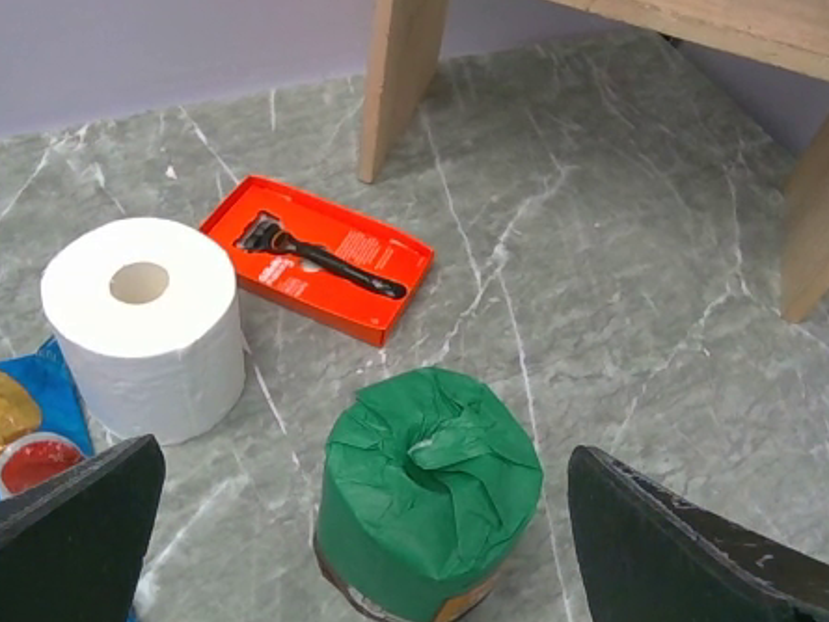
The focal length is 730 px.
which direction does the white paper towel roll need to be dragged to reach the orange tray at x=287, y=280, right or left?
Right.
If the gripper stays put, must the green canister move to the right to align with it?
No.
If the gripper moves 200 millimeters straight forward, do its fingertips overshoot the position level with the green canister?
Yes.
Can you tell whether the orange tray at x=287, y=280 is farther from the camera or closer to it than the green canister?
Farther.
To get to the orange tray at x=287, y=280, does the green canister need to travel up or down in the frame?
Up.
